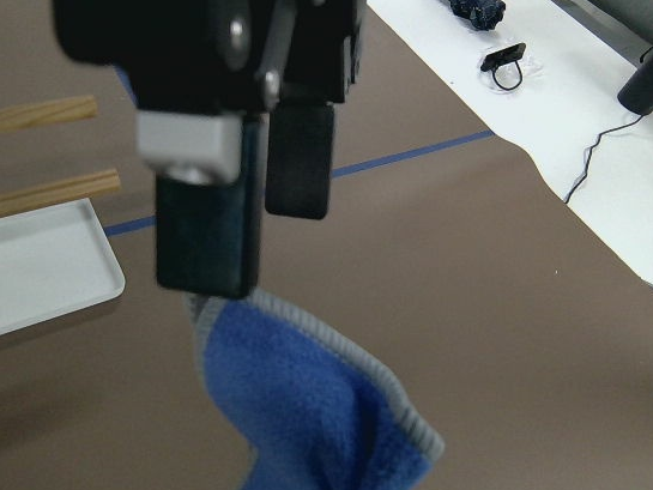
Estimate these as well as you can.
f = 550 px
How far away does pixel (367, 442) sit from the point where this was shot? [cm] 14.9 cm
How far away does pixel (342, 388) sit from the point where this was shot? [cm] 15.6 cm
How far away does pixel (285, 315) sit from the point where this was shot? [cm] 16.3 cm
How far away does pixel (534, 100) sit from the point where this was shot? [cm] 99.3 cm
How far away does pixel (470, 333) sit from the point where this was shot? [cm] 49.4 cm
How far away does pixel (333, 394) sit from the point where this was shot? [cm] 15.4 cm
